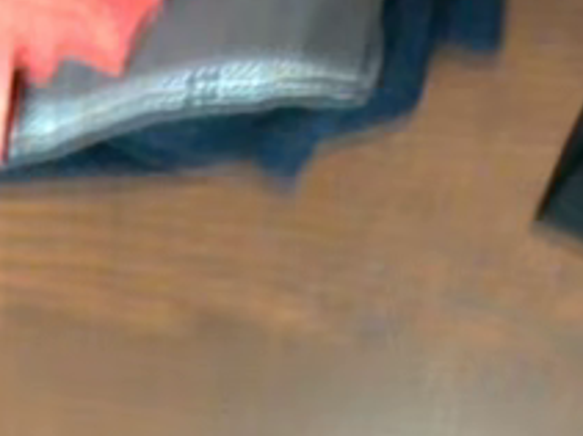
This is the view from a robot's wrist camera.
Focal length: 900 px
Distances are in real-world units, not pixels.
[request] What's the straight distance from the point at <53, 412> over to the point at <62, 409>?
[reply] around 0.4 cm
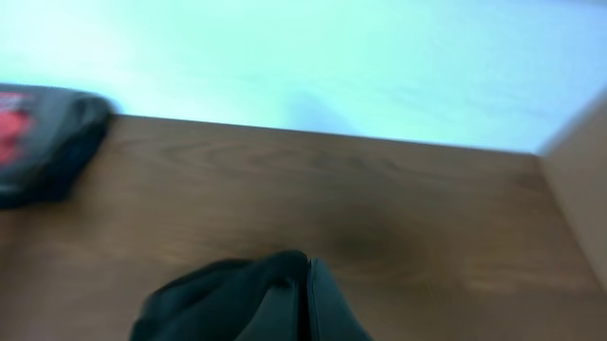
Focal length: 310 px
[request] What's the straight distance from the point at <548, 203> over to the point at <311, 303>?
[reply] around 81.3 cm
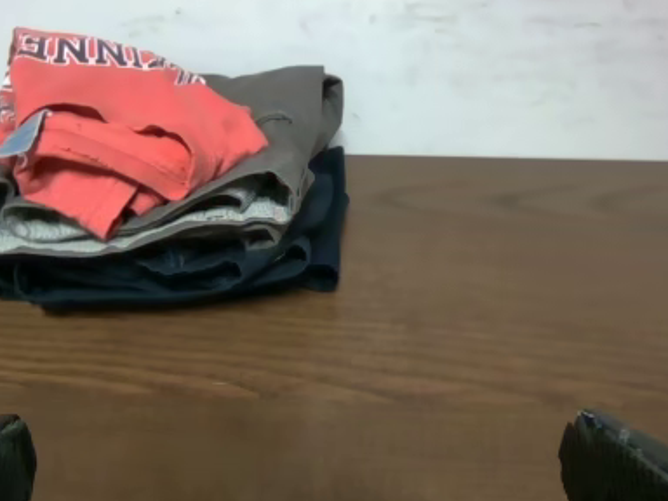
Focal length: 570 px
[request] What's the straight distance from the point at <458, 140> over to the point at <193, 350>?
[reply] around 38.3 cm
